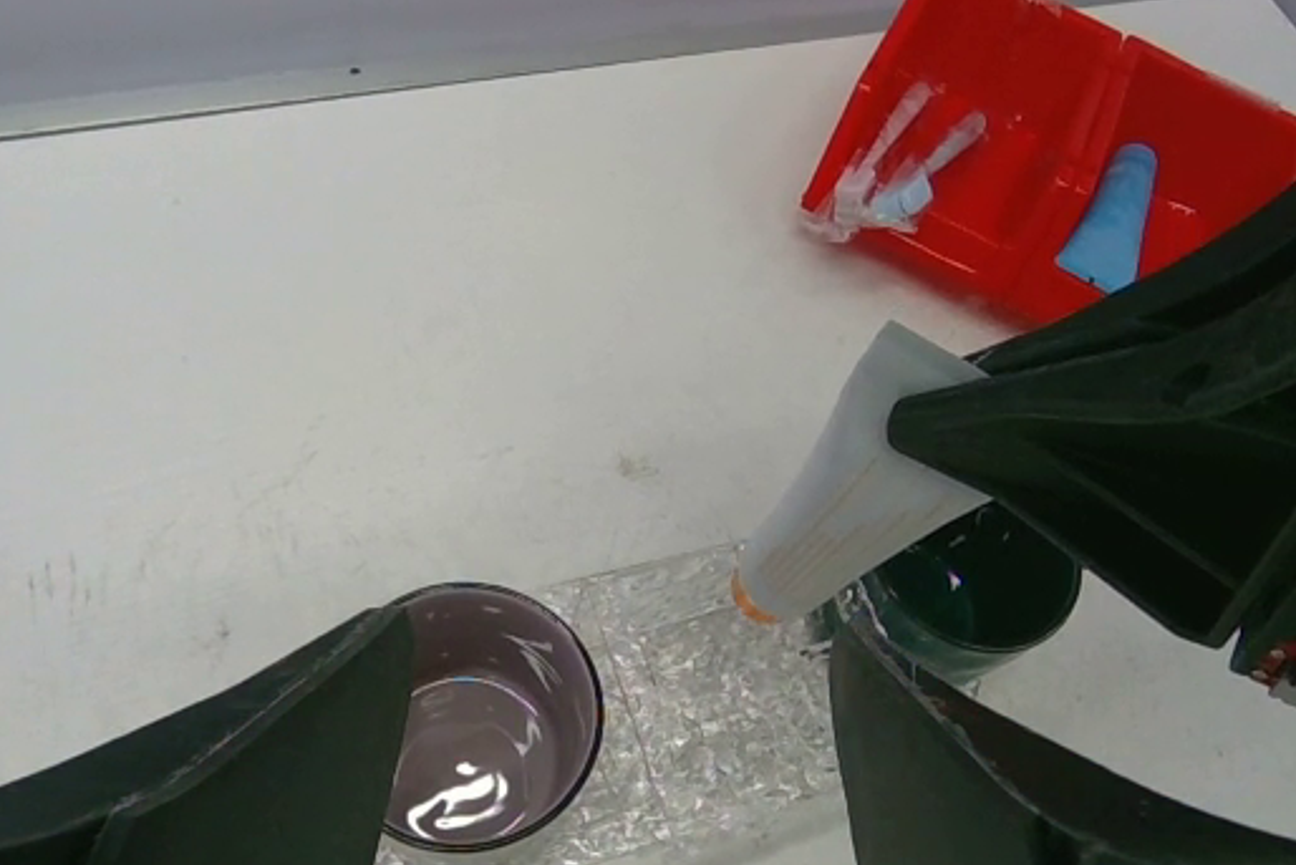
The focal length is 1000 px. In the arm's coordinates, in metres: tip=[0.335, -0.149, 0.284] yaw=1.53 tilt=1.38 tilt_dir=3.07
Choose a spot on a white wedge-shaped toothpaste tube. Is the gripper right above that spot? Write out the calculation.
White wedge-shaped toothpaste tube: pixel (838, 485)
Spot straight below the gripper: (529, 848)
Offset right in the image ~ 0.064 m
Offset up in the image ~ 0.072 m
Image right, in the arm's axes = (cos(yaw), sin(yaw)) = (cos(1.53), sin(1.53)) = (0.041, 0.999)
Image up, in the arm's axes = (-sin(yaw), cos(yaw)) = (-0.999, 0.041)
Move = offset right * image right + offset up * image up = 0.064 * (0.041, 0.999) + 0.072 * (-0.999, 0.041) = (-0.069, 0.067) m
Goal = tip + move = (0.335, -0.149) + (-0.069, 0.067) = (0.266, -0.082) m
Distance to move = sqrt((-0.069)**2 + 0.067**2) = 0.096 m
Lined up (within 0.02 m)? 0.096 >= 0.02, so no
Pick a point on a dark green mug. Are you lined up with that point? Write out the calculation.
Dark green mug: pixel (977, 591)
Spot straight below the gripper: (529, 848)
Offset right in the image ~ 0.197 m
Offset up in the image ~ 0.131 m
Image right, in the arm's axes = (cos(yaw), sin(yaw)) = (cos(1.53), sin(1.53)) = (0.041, 0.999)
Image up, in the arm's axes = (-sin(yaw), cos(yaw)) = (-0.999, 0.041)
Move = offset right * image right + offset up * image up = 0.197 * (0.041, 0.999) + 0.131 * (-0.999, 0.041) = (-0.123, 0.202) m
Goal = tip + move = (0.335, -0.149) + (-0.123, 0.202) = (0.212, 0.053) m
Distance to move = sqrt((-0.123)**2 + 0.202**2) = 0.237 m
Lined up (within 0.02 m)? 0.237 >= 0.02, so no
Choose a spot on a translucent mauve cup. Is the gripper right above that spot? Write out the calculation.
Translucent mauve cup: pixel (480, 717)
Spot straight below the gripper: (529, 848)
Offset right in the image ~ -0.020 m
Offset up in the image ~ 0.061 m
Image right, in the arm's axes = (cos(yaw), sin(yaw)) = (cos(1.53), sin(1.53)) = (0.041, 0.999)
Image up, in the arm's axes = (-sin(yaw), cos(yaw)) = (-0.999, 0.041)
Move = offset right * image right + offset up * image up = -0.020 * (0.041, 0.999) + 0.061 * (-0.999, 0.041) = (-0.062, -0.017) m
Goal = tip + move = (0.335, -0.149) + (-0.062, -0.017) = (0.273, -0.166) m
Distance to move = sqrt((-0.062)**2 + (-0.017)**2) = 0.064 m
Lined up (within 0.02 m)? 0.064 >= 0.02, so no
